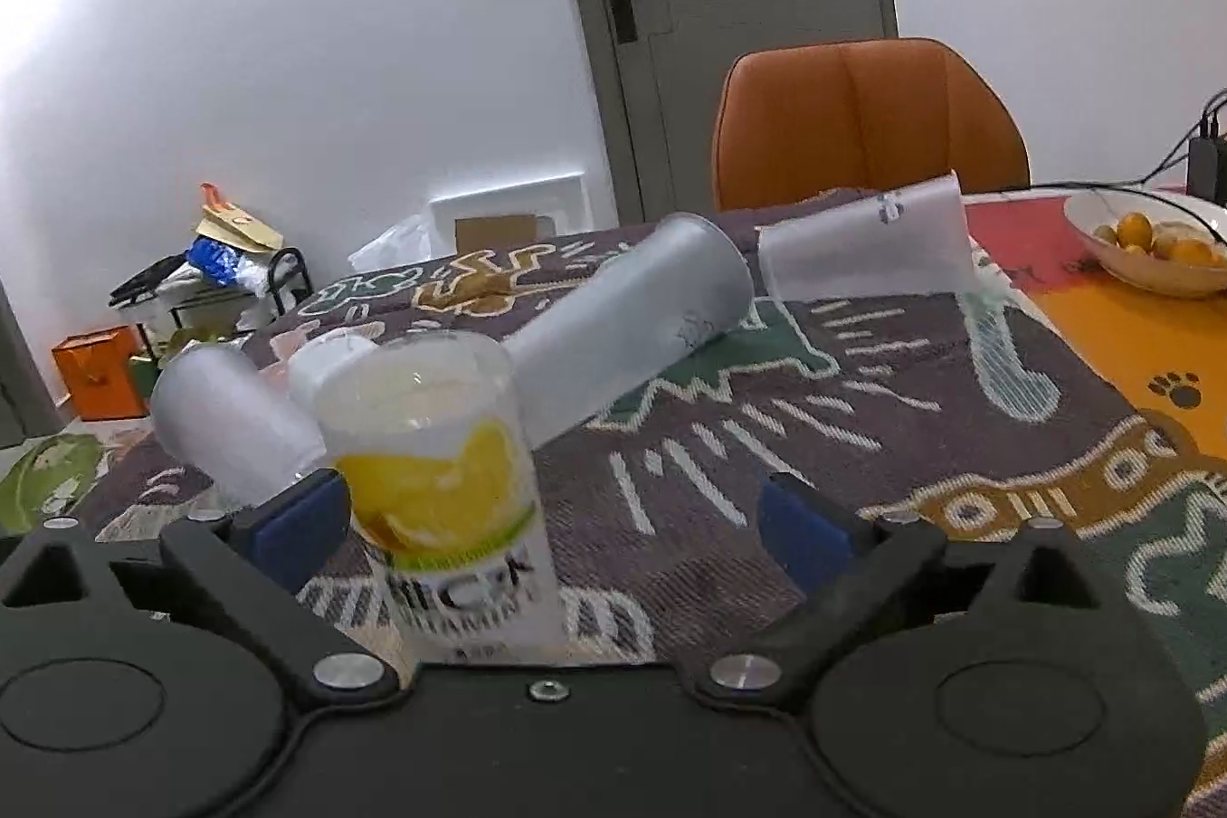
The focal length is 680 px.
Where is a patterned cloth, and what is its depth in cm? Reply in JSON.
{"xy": [948, 410], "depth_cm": 30.5}
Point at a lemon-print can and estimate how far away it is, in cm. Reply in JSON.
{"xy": [421, 418], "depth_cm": 17.4}
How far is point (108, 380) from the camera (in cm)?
215.4
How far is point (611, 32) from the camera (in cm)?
166.9
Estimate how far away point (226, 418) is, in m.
0.350
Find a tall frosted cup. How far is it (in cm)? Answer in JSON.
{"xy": [682, 287], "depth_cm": 38.9}
